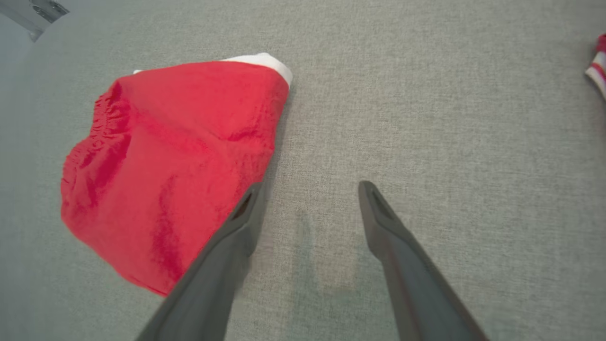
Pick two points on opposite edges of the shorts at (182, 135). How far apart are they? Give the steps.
Actual span ≈ 17.3 cm
Edges: (91, 247), (248, 55)
Span in the image = sqrt((248 - 91)^2 + (247 - 55)^2) = 248 px
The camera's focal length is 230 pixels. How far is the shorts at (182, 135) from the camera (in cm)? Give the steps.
Distance from the camera = focal length * actual span / span in the image = 230 * 17.3 / 248 = 16.0 cm
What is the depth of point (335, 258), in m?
0.156
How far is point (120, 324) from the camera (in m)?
0.192
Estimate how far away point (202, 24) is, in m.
0.250
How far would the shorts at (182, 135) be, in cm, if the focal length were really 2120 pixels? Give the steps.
Distance from the camera = focal length * actual span / span in the image = 2120 * 17.3 / 248 = 147.9 cm
